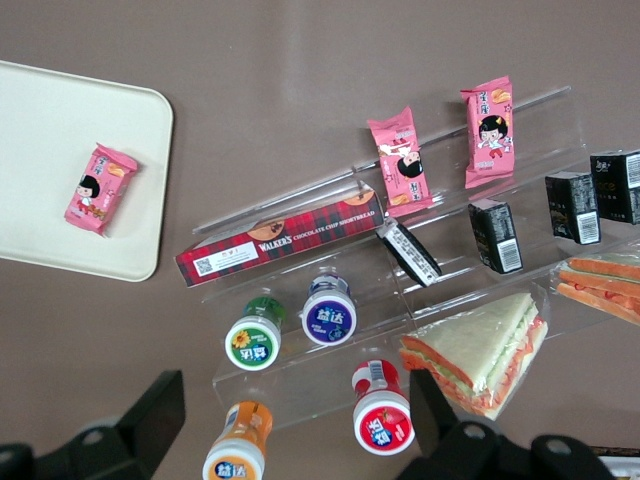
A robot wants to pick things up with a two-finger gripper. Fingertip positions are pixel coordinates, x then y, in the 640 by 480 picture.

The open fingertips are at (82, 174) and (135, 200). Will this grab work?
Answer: Yes

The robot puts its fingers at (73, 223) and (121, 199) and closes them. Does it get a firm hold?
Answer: No

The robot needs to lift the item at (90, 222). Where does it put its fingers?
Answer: [[70, 196], [127, 219]]

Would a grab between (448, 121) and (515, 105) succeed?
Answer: Yes

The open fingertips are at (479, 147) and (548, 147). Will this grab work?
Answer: No

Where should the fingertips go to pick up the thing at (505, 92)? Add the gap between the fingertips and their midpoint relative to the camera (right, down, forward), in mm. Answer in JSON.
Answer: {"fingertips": [[446, 139], [519, 126]], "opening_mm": 90, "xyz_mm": [196, -133, 474]}

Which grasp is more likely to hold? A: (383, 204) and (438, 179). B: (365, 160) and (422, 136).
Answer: B

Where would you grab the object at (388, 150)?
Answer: [[367, 159], [422, 147]]

